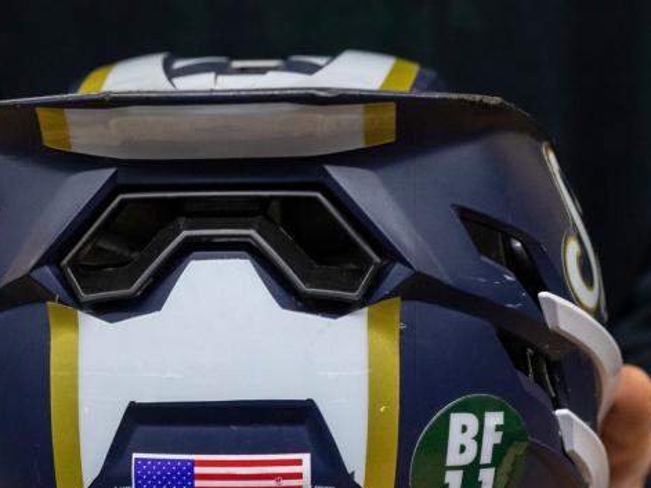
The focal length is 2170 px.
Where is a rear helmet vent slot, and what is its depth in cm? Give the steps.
Position in the image: (223, 223)
Edge pixels: (71, 250), (364, 242)
Span in the image = sqrt((364 - 71)^2 + (250 - 242)^2) = 293 px
Real span: about 9.4 cm
Distance from the camera = focal length * real span / span in the image = 2170 * 9.4 / 293 = 69.6 cm
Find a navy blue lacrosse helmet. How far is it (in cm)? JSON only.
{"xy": [250, 372], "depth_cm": 67.2}
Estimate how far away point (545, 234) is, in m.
0.720
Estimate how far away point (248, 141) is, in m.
0.680
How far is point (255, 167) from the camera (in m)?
0.685
